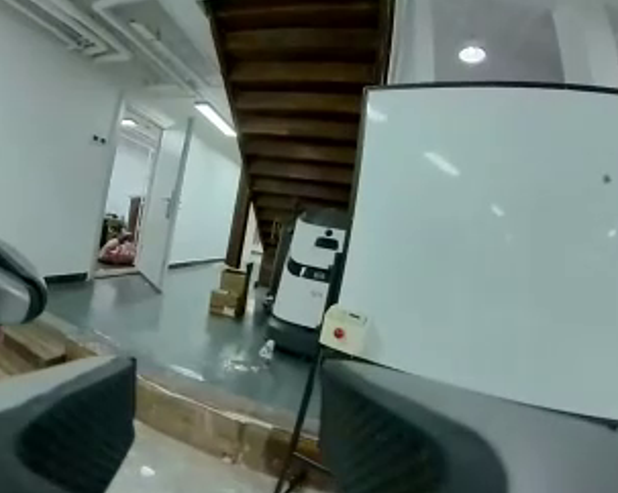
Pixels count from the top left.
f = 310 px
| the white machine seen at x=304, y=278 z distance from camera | 2212 mm |
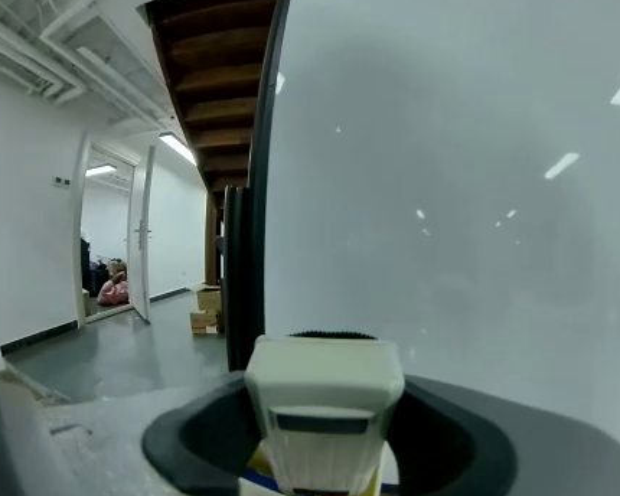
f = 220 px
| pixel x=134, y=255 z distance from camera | 2296 mm |
